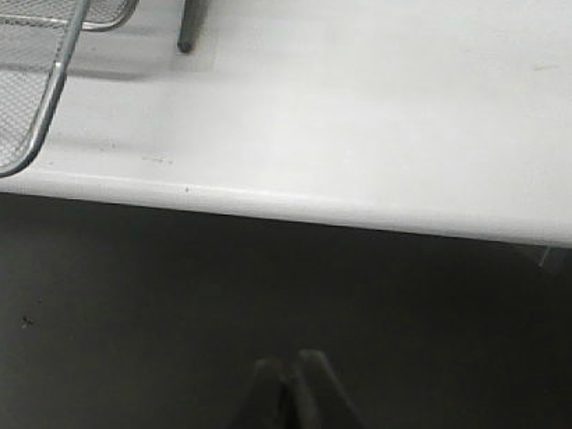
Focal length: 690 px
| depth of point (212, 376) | 111.3 centimeters |
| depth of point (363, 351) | 111.5 centimeters |
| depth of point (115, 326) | 115.8 centimeters |
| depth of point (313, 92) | 46.5 centimeters |
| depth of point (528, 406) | 106.0 centimeters |
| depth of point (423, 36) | 48.7 centimeters |
